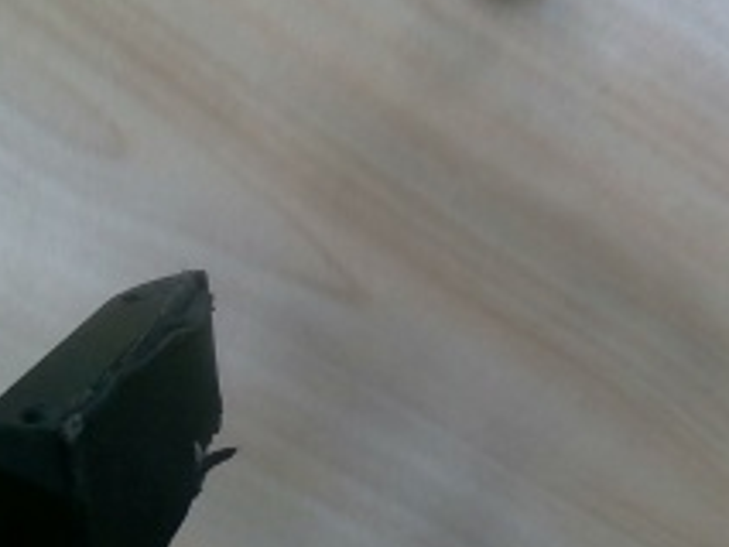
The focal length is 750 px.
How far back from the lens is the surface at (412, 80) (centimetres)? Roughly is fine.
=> About 13 cm.
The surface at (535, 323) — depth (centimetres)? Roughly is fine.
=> 14 cm from the camera.
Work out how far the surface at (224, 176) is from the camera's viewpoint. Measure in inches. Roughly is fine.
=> Maybe 5 in.
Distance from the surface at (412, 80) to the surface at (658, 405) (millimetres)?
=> Straight line: 77 mm.
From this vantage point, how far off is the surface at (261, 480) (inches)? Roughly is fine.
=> 6 in, roughly.
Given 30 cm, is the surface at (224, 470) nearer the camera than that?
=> yes
